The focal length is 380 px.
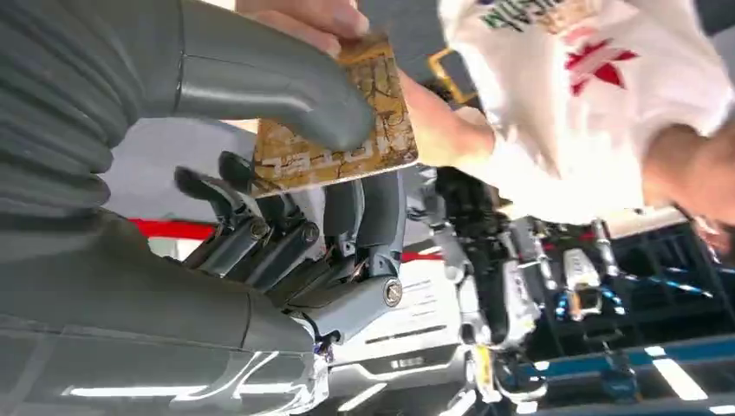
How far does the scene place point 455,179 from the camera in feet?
6.505

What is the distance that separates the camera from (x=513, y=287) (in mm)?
1823

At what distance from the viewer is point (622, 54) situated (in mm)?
665

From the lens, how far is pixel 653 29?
0.672 meters

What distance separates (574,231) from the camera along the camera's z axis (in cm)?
390.6

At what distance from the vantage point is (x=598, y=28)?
28.46 inches
